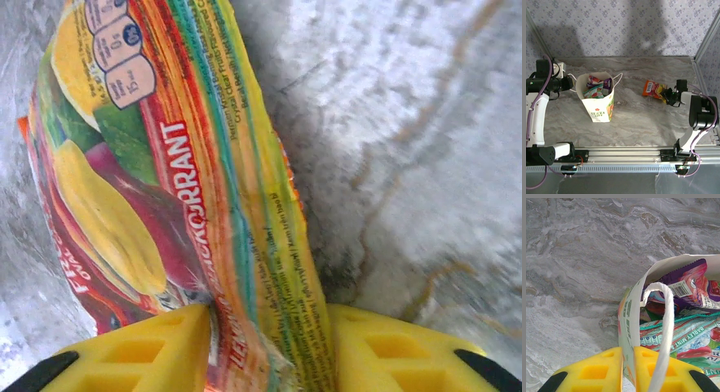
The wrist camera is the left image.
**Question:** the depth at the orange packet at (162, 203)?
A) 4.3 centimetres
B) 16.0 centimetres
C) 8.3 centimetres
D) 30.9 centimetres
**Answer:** C) 8.3 centimetres

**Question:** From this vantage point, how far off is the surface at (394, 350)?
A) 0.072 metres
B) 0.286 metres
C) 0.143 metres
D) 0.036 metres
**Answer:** A) 0.072 metres

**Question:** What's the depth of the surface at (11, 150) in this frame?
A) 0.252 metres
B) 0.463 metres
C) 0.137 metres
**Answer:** A) 0.252 metres

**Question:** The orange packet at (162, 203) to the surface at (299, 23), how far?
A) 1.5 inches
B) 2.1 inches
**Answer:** B) 2.1 inches

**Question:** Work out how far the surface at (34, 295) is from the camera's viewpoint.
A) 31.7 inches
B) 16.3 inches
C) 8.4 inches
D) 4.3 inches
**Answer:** B) 16.3 inches

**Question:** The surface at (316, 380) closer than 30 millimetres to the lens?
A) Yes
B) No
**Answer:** B) No

